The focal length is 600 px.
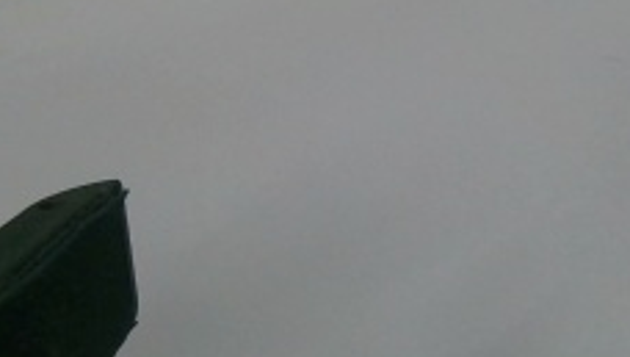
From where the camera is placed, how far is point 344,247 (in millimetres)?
193

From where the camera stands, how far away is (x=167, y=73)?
0.276 m

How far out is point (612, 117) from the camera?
232 mm

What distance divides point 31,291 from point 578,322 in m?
0.145

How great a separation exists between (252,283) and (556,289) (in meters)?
0.091

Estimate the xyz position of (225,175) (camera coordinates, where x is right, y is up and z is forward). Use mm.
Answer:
(-32, 1, 222)

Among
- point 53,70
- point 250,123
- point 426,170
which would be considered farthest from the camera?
point 53,70

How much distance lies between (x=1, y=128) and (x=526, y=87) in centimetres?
21.8

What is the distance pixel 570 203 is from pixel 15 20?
287 mm

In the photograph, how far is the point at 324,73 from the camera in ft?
0.880

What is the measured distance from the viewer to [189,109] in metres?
0.254

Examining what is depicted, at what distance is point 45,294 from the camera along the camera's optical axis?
75 millimetres

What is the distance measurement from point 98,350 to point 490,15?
0.871 ft

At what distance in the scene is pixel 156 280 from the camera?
18.8 centimetres

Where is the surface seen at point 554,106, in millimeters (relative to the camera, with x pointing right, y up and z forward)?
(99, 30, 240)

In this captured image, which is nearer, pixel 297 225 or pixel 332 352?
pixel 332 352

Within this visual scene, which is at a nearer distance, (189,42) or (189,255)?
(189,255)

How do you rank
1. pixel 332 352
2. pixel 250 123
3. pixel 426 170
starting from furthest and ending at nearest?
1. pixel 250 123
2. pixel 426 170
3. pixel 332 352

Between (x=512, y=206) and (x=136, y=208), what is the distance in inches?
5.08

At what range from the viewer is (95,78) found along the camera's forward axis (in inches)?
10.84

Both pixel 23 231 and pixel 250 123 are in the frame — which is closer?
pixel 23 231

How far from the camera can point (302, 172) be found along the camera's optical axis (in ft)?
0.721

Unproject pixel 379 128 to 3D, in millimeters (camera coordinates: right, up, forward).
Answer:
(26, 20, 236)
